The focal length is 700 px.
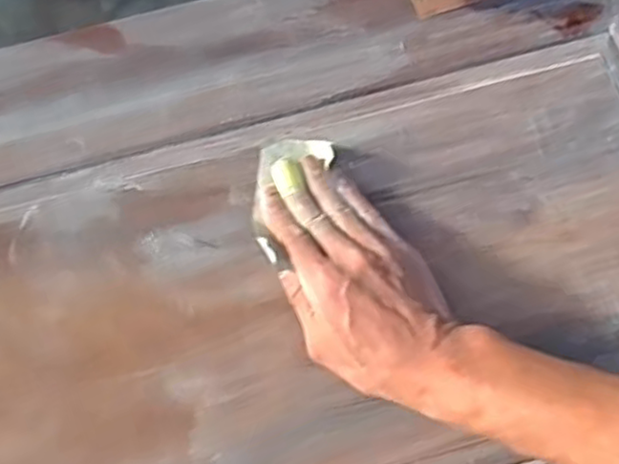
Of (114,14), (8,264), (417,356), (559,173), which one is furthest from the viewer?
(114,14)

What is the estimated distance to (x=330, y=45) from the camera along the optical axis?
0.530 meters

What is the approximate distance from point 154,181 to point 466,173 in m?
0.224

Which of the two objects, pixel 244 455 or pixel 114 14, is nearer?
pixel 244 455

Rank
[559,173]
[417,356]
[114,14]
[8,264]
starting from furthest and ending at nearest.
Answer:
1. [114,14]
2. [559,173]
3. [8,264]
4. [417,356]

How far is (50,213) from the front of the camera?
475 millimetres

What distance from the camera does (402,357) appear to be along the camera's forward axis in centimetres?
41.8

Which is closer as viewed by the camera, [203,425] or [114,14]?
[203,425]

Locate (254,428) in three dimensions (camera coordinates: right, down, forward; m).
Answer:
(-0.037, 0.126, 0.459)

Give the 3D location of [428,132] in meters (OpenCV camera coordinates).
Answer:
(0.085, -0.074, 0.517)

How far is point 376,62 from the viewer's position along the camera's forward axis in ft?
1.734

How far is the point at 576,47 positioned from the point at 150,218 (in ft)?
1.124

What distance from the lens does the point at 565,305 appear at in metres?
0.489

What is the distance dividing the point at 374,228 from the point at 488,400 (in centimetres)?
12.9

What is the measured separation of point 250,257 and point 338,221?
66 mm

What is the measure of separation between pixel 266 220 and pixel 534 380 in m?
0.194

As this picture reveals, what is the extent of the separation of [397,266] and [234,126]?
0.535ft

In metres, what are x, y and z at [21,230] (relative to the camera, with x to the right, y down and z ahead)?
(-0.202, -0.001, 0.470)

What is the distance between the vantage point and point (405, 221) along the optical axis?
0.501m

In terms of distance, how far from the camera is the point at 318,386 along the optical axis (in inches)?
18.49

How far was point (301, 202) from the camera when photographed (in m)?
0.480

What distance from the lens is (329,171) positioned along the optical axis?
49.2 centimetres
